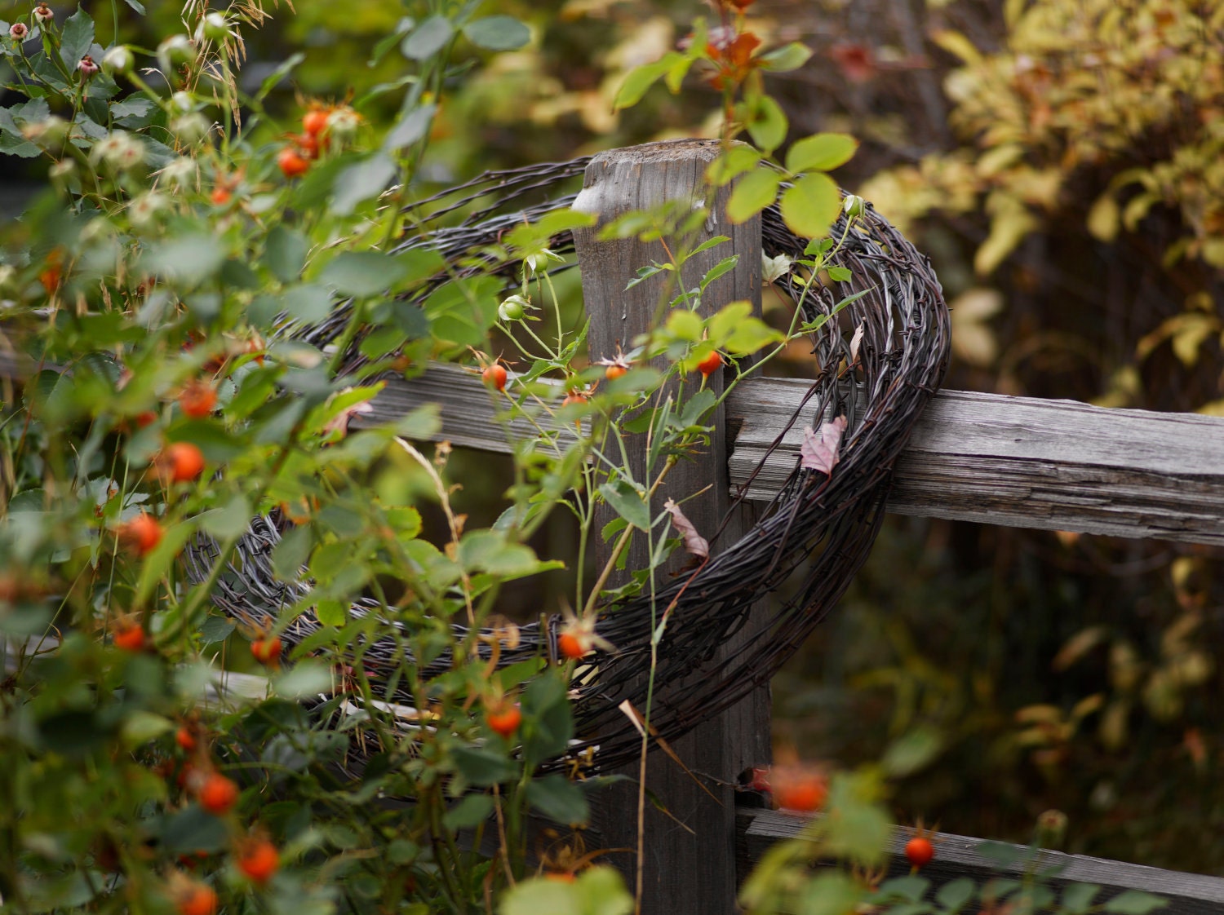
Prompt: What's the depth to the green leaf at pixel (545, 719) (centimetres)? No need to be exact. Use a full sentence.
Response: From the lens, the green leaf at pixel (545, 719) is about 75 cm away.

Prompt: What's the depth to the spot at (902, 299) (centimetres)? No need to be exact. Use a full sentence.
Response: From the lens, the spot at (902, 299) is about 95 cm away.

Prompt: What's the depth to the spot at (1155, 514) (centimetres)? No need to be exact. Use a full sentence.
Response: From the lens, the spot at (1155, 514) is about 89 cm away.

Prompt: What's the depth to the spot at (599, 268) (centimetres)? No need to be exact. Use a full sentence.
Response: From the lens, the spot at (599, 268) is about 105 cm away.

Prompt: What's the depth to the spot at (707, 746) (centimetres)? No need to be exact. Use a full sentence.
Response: From the lens, the spot at (707, 746) is about 105 cm away.

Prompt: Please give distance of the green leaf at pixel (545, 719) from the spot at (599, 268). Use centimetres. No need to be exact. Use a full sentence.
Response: The 3D distance between the green leaf at pixel (545, 719) and the spot at (599, 268) comes to 40 cm.

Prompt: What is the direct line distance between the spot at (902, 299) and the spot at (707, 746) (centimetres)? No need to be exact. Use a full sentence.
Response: The real-world distance between the spot at (902, 299) and the spot at (707, 746) is approximately 34 cm.

